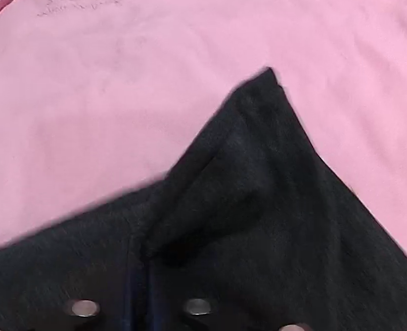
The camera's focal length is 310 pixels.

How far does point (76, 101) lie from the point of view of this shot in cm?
From the viewpoint of this photo, point (76, 101) is 19.1 centimeters away.

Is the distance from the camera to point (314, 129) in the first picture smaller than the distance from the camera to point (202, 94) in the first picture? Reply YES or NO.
YES

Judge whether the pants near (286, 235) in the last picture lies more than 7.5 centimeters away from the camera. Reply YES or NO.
YES

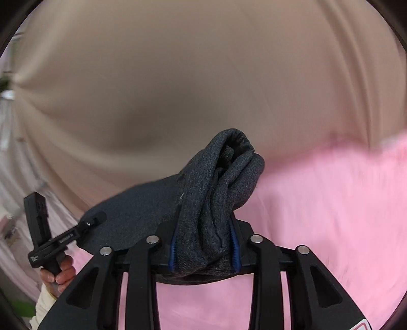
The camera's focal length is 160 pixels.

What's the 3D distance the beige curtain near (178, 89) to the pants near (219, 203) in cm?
The distance separating the beige curtain near (178, 89) and the pants near (219, 203) is roughly 23.4 centimeters.

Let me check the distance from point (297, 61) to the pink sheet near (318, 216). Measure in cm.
Measured point to point, point (297, 61) and the pink sheet near (318, 216) are 28.3 centimeters apart.

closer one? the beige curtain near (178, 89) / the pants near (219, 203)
Between the beige curtain near (178, 89) and the pants near (219, 203), the one closer to the camera is the pants.

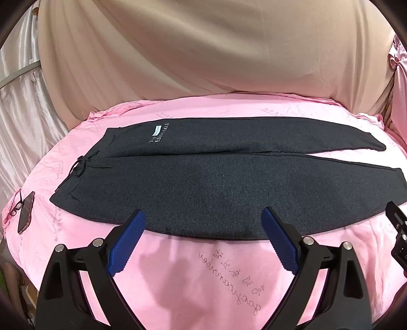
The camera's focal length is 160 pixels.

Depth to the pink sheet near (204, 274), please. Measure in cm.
The pink sheet near (204, 274) lies at roughly 14.6 centimeters from the camera.

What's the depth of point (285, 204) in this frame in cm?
In this image, the depth of point (285, 204) is roughly 20.4 centimeters.

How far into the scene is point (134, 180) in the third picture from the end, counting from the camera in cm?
The camera sees point (134, 180) in the third picture from the end at a depth of 15.5 centimeters.

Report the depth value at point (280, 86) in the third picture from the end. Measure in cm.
The estimated depth of point (280, 86) in the third picture from the end from the camera is 15.5 centimeters.

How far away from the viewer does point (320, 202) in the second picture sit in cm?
From where the picture was taken, point (320, 202) in the second picture is about 22.6 centimeters away.

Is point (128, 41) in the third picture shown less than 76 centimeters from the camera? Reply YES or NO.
YES

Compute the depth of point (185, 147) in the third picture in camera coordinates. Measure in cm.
Measured from the camera, point (185, 147) in the third picture is 30.7 centimeters away.

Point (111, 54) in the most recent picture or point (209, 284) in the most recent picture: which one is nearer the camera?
Looking at point (111, 54) in the most recent picture and point (209, 284) in the most recent picture, the camera sits closer to point (209, 284) in the most recent picture.

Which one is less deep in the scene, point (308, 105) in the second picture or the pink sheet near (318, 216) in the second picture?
Point (308, 105) in the second picture and the pink sheet near (318, 216) in the second picture differ in depth, and the closer of them is the pink sheet near (318, 216) in the second picture.

